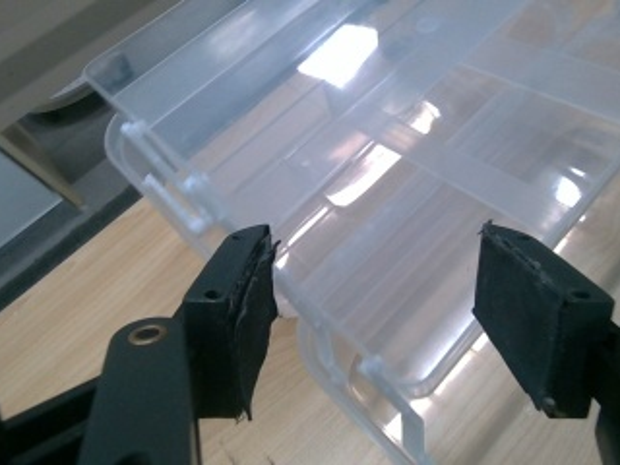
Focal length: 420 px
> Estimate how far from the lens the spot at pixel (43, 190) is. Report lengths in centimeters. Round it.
roughly 130 centimetres
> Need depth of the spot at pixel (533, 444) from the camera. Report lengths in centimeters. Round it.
roughly 25 centimetres
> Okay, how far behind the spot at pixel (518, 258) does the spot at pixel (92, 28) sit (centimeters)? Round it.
roughly 110 centimetres
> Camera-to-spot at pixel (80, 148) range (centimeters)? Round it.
roughly 160 centimetres
